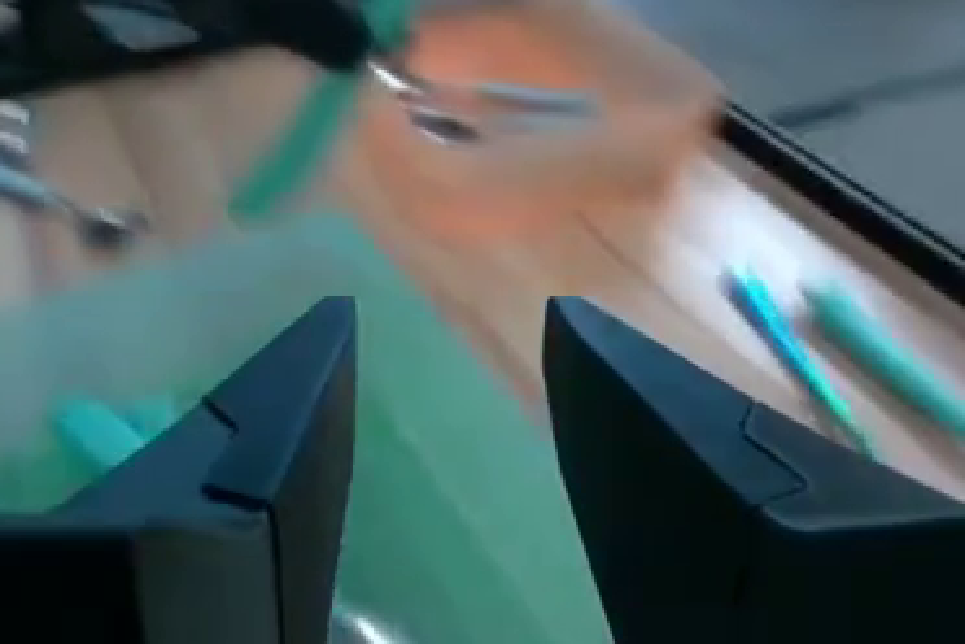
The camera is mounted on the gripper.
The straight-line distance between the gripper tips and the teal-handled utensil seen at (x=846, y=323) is 37 cm.
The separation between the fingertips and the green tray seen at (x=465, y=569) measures 23 cm.
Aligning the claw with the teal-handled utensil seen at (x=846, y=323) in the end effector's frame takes 21 cm right and 14 cm down.
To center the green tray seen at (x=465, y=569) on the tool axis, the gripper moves 2 cm right and 18 cm down.
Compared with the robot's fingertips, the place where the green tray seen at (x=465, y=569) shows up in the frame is lower.
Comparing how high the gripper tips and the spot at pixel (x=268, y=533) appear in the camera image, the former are higher.
